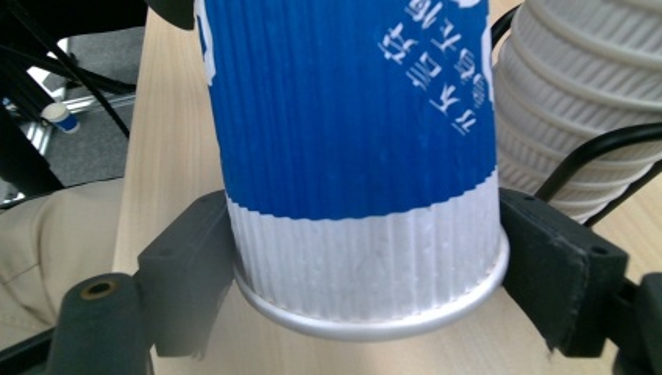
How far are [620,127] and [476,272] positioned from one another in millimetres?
95

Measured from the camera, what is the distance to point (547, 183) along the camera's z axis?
13.6cm

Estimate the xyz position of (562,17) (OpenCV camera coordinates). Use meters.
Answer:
(0.076, -0.055, 0.110)

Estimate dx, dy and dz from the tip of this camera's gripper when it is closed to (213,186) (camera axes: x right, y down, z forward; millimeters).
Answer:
(-100, -7, 152)

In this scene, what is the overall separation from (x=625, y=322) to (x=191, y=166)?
0.906 feet

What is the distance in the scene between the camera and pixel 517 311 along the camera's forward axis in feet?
0.665

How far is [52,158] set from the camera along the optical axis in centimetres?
114.7

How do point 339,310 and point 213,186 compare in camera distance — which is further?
point 213,186

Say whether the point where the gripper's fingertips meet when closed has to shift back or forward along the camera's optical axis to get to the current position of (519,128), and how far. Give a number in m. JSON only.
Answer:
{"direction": "forward", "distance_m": 0.030}

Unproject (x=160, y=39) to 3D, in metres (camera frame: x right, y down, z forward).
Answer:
(-0.193, -0.167, 0.382)

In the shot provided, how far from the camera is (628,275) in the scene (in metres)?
0.210

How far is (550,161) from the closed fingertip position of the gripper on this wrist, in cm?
8.9

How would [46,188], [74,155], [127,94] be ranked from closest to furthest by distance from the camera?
[46,188] → [74,155] → [127,94]

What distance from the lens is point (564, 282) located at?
0.067m

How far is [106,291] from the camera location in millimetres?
61

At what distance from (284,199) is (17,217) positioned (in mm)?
416

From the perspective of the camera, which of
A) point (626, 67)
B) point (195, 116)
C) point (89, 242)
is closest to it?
point (626, 67)

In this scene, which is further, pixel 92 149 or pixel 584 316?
pixel 92 149

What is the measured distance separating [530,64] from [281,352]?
0.623 feet

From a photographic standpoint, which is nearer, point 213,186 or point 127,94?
point 213,186

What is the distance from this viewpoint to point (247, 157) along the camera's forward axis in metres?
0.062

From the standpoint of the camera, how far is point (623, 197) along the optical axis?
0.174 m

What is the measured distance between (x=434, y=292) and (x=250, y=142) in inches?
1.75

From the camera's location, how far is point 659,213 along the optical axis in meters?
0.232

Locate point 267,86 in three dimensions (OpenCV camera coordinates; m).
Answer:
(-0.010, -0.016, 0.055)

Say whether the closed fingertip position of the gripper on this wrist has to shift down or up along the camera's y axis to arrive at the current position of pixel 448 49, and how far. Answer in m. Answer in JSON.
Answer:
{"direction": "up", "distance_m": 0.028}

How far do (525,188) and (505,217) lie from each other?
0.286 ft
